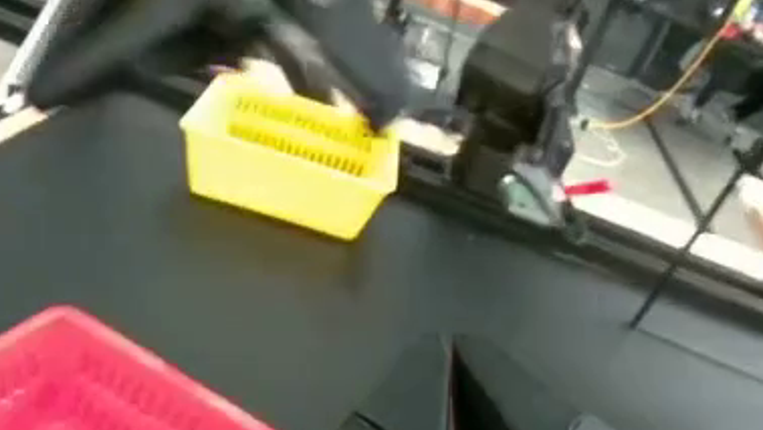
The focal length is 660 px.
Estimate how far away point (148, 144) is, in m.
0.530
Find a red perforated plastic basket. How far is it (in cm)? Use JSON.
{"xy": [61, 418], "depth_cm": 29.1}
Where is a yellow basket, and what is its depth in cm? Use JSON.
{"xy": [289, 158], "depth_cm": 47.1}
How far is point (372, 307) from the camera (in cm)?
45.0
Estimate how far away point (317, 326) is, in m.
0.415
